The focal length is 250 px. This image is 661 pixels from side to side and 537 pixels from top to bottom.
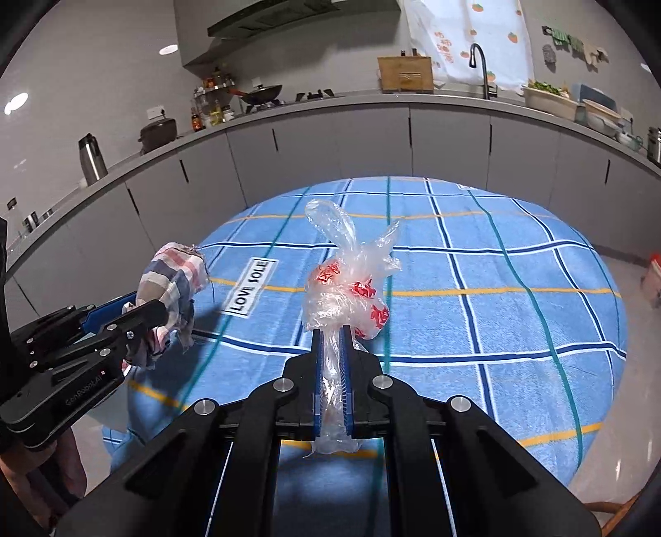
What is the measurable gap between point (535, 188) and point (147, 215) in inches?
83.93

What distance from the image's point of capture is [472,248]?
0.284 m

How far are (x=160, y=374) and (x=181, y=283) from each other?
0.098 meters

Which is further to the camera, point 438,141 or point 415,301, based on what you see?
point 438,141

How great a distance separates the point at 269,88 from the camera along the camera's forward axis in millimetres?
1430

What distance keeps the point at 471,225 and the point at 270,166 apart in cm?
154.7

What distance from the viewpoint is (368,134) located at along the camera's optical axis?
1.229 metres

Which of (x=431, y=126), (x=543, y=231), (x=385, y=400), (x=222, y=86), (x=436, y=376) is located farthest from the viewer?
(x=222, y=86)

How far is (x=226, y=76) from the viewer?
163.4 cm

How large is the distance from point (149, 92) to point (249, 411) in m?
2.318

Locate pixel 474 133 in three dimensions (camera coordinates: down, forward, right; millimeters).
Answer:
(-691, 988, 743)

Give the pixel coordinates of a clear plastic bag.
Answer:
[352, 284]

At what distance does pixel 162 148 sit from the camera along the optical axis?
1100 millimetres

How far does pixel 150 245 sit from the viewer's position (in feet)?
3.887

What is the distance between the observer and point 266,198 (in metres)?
1.783

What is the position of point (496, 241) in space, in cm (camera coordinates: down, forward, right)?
(-4.0, 28.2, 22.5)

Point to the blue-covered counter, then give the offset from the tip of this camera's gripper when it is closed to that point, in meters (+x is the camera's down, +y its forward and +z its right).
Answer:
(516, 297), offset (-0.010, 0.076, 0.190)

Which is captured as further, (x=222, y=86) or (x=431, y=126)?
(x=222, y=86)

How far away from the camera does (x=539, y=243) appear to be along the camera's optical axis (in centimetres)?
25.0
